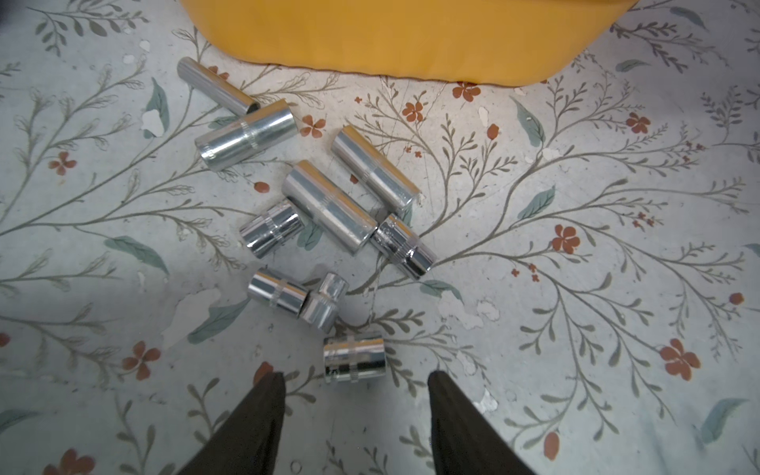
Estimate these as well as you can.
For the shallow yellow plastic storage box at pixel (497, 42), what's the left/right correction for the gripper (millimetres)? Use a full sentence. The TCP must translate sideways to align with the shallow yellow plastic storage box at pixel (497, 42), by 64 millimetres right.
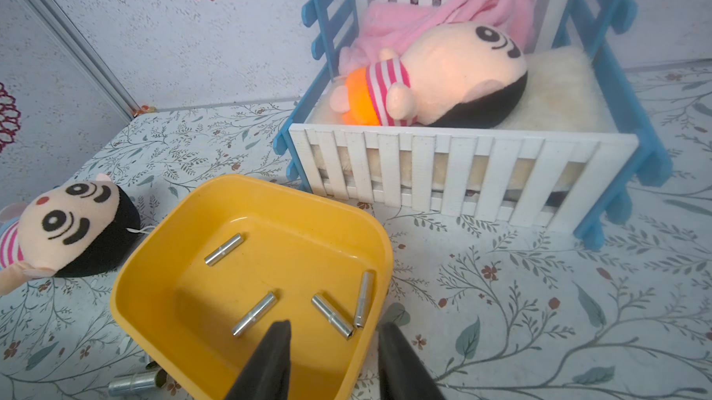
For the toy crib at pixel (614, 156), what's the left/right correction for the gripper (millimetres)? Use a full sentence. The TCP must translate sideways to align with the toy crib at pixel (614, 156), by 195 millimetres right.
